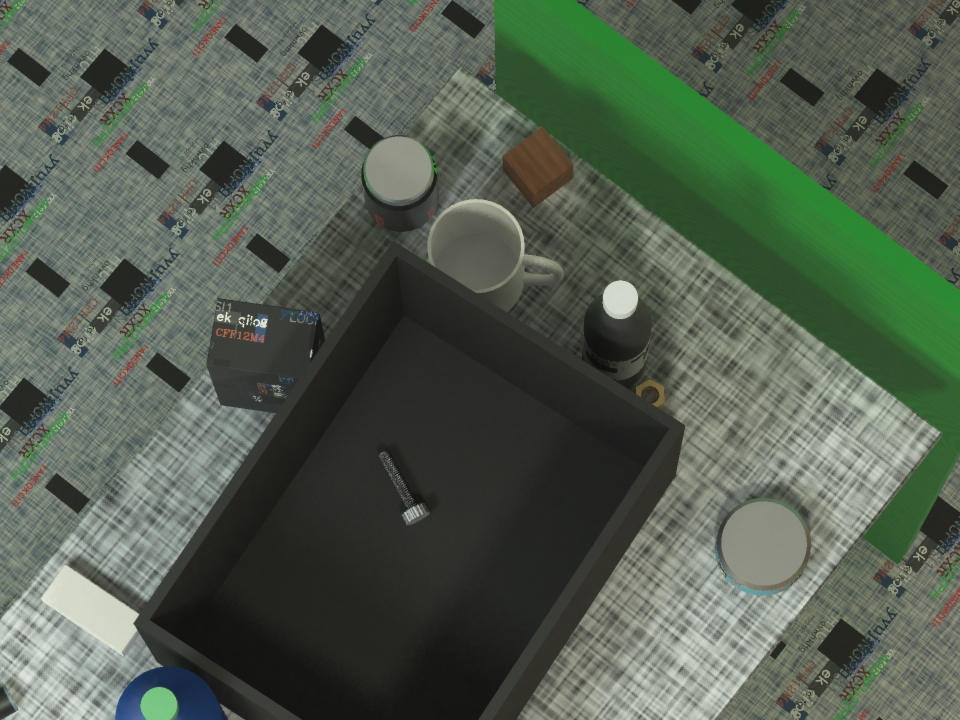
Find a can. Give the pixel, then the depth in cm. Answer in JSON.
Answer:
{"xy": [762, 546], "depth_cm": 347.7}

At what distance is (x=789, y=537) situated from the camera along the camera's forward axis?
11.414 ft

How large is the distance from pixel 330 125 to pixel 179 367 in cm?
34.1

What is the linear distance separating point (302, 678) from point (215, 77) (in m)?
1.282

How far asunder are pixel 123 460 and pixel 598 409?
1.195 meters

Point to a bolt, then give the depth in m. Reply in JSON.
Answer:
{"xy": [402, 489], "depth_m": 3.509}

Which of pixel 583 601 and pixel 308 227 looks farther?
pixel 308 227

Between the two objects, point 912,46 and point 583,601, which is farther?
point 912,46

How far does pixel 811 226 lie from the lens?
11.533 ft

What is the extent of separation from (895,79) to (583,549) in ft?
4.114

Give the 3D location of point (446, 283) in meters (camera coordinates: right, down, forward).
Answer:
(-0.029, -0.066, 3.345)

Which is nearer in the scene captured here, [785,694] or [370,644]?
[370,644]

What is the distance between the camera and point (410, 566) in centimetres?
350.9

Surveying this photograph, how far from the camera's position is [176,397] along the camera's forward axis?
4.510 metres

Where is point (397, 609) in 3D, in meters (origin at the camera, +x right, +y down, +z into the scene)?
(-0.075, 0.226, 3.501)

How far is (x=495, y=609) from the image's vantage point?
350.0 cm

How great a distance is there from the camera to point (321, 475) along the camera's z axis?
3529 mm

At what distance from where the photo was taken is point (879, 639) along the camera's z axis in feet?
14.555

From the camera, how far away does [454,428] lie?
3.538 m
